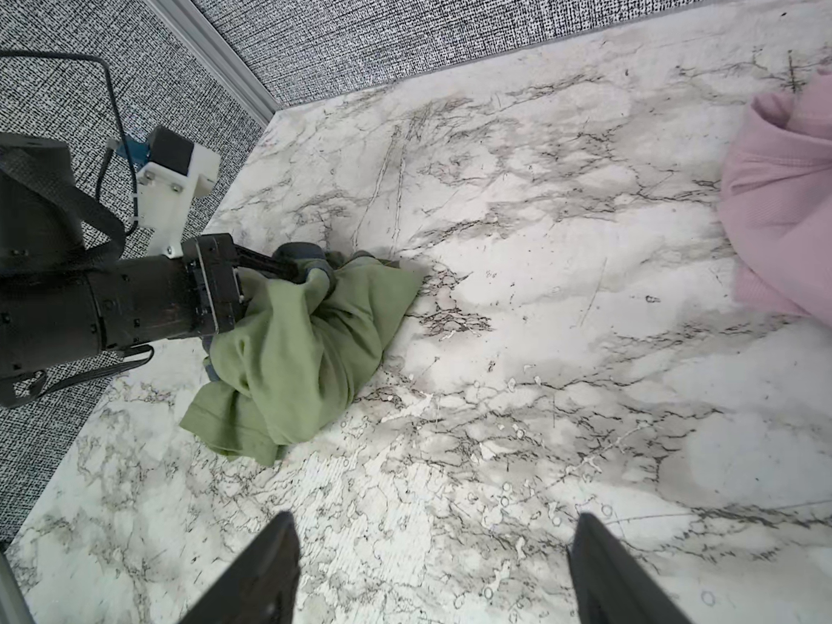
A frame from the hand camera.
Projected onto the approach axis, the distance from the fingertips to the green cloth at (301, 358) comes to nineteen centimetres.
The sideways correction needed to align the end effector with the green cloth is ten centimetres to the left.
